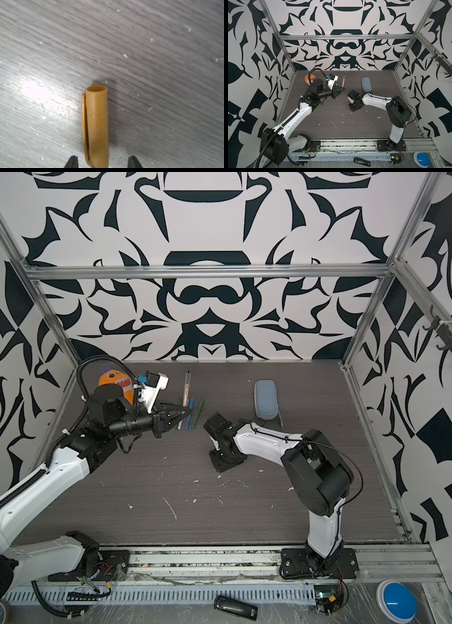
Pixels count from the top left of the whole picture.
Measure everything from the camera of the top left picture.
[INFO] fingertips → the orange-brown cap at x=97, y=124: 3 cm.
